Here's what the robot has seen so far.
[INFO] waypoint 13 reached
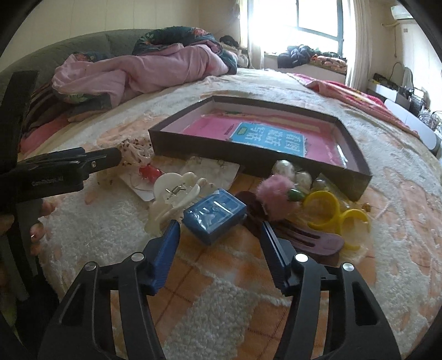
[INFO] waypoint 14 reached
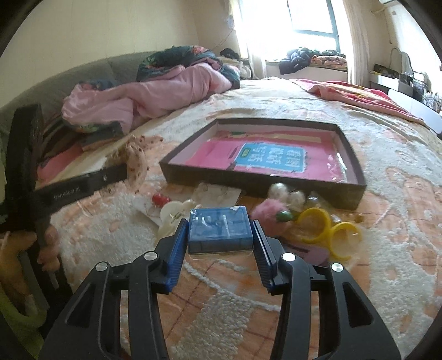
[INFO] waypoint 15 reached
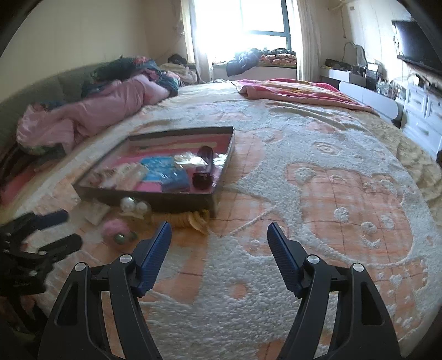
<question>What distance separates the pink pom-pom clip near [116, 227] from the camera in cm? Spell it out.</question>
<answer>Seventeen centimetres</answer>
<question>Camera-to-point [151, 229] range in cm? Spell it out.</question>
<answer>Twenty centimetres</answer>
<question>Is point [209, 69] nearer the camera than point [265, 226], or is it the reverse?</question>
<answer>Point [265, 226]</answer>
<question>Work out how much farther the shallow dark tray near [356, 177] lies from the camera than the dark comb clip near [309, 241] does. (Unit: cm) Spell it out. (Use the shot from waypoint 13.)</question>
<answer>Three centimetres</answer>
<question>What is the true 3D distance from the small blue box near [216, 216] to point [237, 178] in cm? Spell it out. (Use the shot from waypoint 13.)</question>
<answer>Eight centimetres</answer>
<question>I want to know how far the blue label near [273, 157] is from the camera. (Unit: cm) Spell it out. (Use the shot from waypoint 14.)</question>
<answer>Twenty-eight centimetres</answer>
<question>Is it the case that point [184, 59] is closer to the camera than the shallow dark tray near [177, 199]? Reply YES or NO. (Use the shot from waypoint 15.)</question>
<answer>NO</answer>
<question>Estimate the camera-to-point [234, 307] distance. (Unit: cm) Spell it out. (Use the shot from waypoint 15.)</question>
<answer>Twelve centimetres</answer>
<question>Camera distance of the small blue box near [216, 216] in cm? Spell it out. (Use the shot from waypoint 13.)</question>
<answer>Twelve centimetres</answer>
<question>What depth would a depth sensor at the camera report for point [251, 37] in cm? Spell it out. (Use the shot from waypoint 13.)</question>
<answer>One hundred eighty centimetres</answer>
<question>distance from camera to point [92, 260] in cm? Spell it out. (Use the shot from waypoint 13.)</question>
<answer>Eleven centimetres</answer>
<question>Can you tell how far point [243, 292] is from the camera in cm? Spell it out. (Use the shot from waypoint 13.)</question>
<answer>Ten centimetres</answer>
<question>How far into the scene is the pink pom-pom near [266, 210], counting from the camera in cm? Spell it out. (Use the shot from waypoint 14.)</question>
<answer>Fifteen centimetres</answer>
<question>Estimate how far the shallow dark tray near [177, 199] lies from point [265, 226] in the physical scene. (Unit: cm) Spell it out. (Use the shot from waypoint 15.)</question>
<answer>Eleven centimetres</answer>
